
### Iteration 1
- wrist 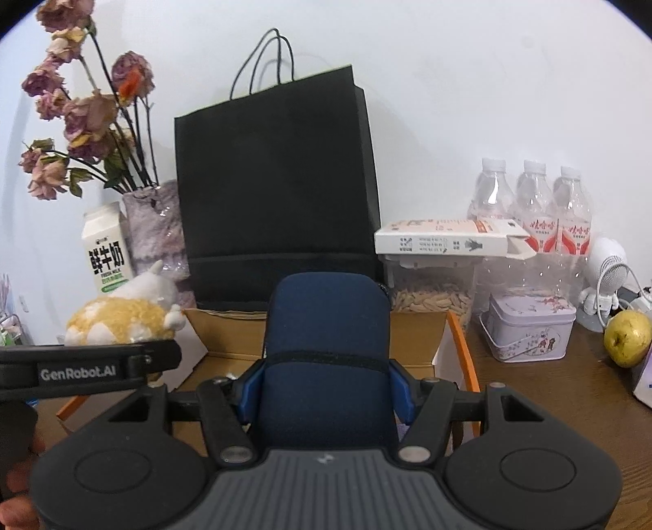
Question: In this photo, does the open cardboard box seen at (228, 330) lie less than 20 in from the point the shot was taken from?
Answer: yes

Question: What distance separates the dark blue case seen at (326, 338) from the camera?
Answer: 5.3 in

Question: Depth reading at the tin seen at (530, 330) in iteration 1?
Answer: 11.0 in

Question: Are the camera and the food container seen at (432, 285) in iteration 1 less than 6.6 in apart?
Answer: no


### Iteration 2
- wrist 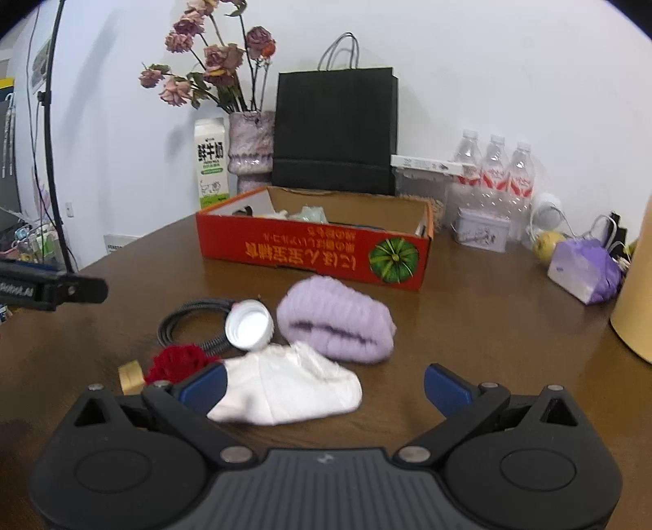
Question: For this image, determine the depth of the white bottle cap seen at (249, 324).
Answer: 9.8 in

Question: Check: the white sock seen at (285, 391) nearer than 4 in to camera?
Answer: no

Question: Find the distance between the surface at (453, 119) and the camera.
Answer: 21.3 in


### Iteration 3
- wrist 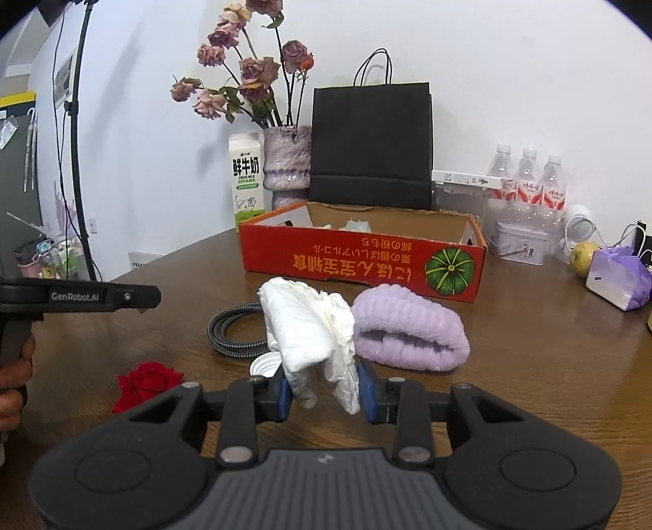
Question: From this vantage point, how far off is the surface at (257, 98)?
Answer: 20.5 in

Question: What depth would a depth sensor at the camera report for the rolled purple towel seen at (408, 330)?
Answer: 8.5 in

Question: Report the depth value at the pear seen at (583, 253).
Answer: 15.6 in


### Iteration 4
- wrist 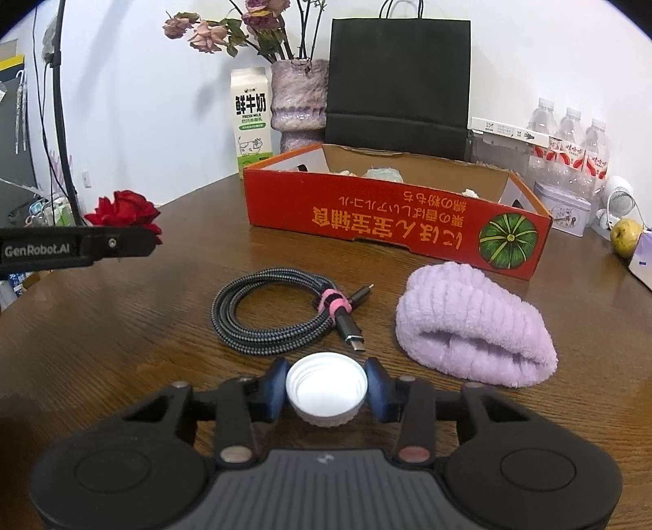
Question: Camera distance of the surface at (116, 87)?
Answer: 29.1 in

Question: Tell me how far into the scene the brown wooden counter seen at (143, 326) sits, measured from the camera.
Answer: 8.1 in

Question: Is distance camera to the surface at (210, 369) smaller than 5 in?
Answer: no

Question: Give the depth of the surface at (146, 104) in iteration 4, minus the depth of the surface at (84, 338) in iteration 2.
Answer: 19.2 in

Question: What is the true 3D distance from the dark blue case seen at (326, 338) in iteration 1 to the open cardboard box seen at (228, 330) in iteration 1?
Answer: 10.3 in

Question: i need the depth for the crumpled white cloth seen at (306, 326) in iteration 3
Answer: 4.8 in

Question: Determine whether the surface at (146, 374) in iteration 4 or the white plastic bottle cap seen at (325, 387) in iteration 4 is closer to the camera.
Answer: the white plastic bottle cap seen at (325, 387) in iteration 4

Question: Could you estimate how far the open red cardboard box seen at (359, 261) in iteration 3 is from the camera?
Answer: 14.5 in

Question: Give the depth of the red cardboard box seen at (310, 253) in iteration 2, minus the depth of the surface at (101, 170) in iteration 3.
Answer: -27.4 in

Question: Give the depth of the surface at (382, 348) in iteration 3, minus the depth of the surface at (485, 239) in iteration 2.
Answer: -11.0 in

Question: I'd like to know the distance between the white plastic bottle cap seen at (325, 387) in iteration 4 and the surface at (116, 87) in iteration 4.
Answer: 51.5 in

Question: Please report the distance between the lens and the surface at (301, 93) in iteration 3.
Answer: 24.8 in

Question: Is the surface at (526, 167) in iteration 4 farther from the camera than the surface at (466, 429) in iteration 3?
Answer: yes

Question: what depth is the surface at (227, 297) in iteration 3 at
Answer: 14.2 in

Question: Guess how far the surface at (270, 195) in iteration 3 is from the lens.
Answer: 28.2 in

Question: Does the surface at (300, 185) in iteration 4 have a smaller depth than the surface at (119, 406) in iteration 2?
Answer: no

